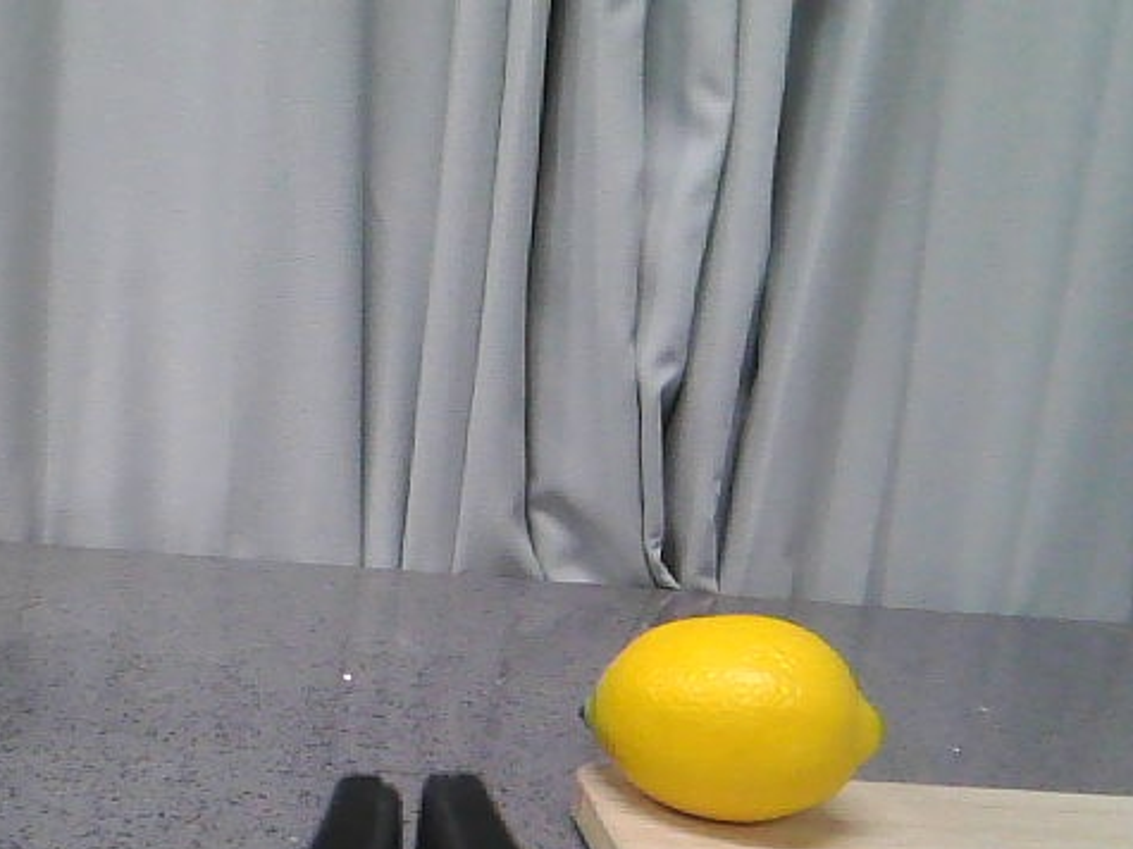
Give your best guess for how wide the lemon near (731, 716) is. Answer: 2.8 in
